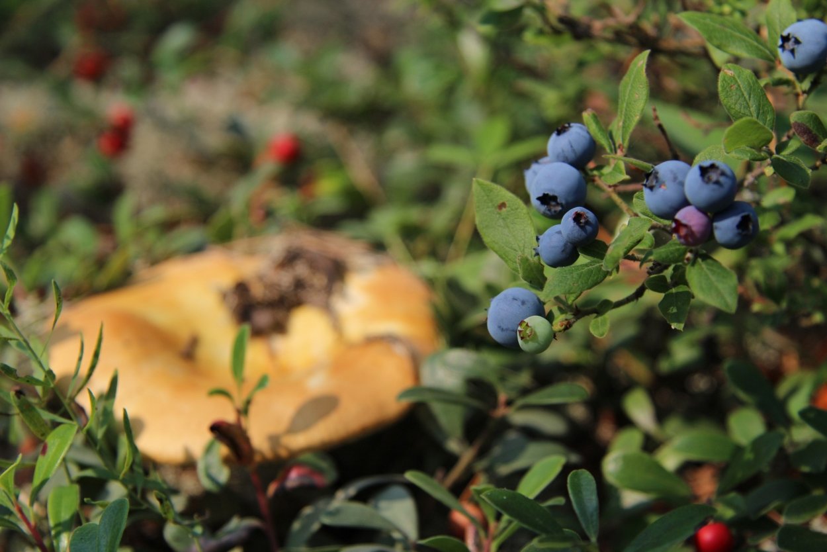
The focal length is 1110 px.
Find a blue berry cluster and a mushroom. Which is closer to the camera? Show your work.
Blue berry cluster: pixel (700, 202), depth ≈ 15.2 cm
Mushroom: pixel (294, 340), depth ≈ 26.8 cm
Comparison: 15.2 < 26.8
Closer to the camera: blue berry cluster
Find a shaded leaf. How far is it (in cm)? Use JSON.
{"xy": [728, 35], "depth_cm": 18.5}
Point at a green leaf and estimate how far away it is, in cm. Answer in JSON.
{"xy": [506, 227], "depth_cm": 17.3}
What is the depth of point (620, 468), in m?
0.21
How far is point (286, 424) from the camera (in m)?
0.23
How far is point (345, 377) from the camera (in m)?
0.23
